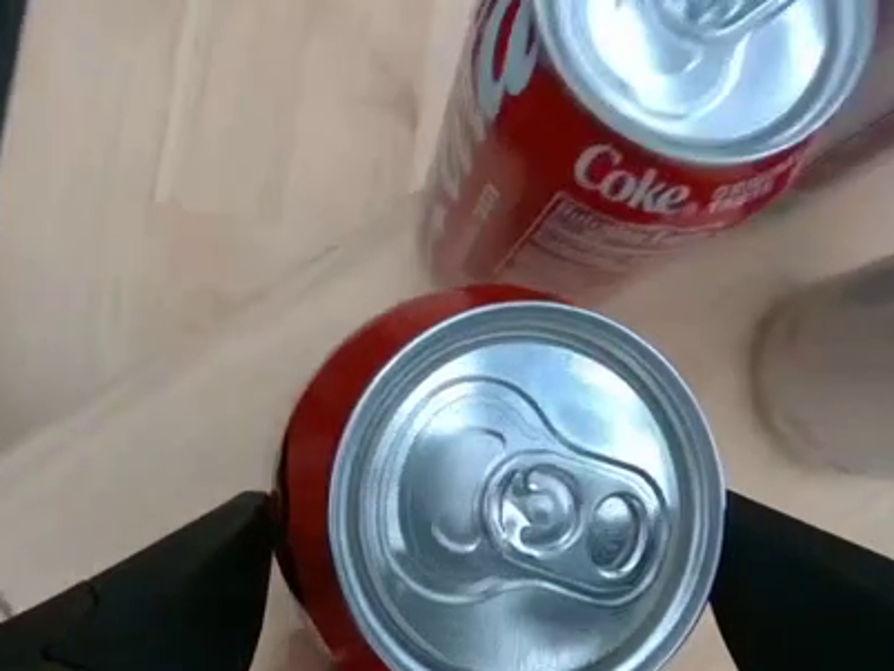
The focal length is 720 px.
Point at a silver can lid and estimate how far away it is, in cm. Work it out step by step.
Pixel: (528, 501)
Endpoints: (330, 513), (721, 513)
Apparent size = 721 - 330 = 391 px
Physical size ≈ 5.2 cm
Depth = focal length * physical size / apparent size = 720 * 5.2 / 391 = 9.6 cm
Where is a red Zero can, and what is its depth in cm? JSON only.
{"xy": [646, 98], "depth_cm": 10.6}
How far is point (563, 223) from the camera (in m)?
0.129
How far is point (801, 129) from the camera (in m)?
0.109
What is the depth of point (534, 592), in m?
0.092
